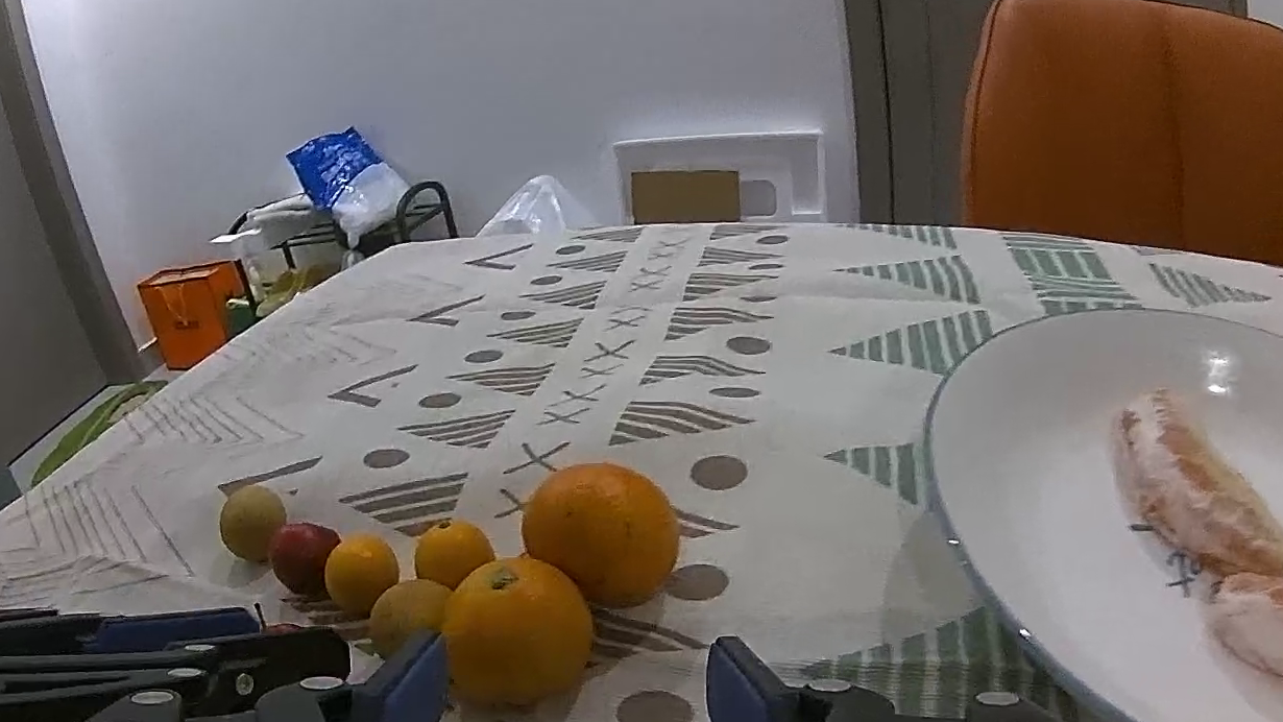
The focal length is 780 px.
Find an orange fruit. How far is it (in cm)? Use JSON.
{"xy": [602, 520], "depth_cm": 20.0}
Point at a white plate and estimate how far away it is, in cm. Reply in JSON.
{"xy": [1031, 505], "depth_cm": 20.0}
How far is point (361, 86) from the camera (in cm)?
176.0
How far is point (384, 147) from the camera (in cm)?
184.0
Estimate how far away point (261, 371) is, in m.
0.41
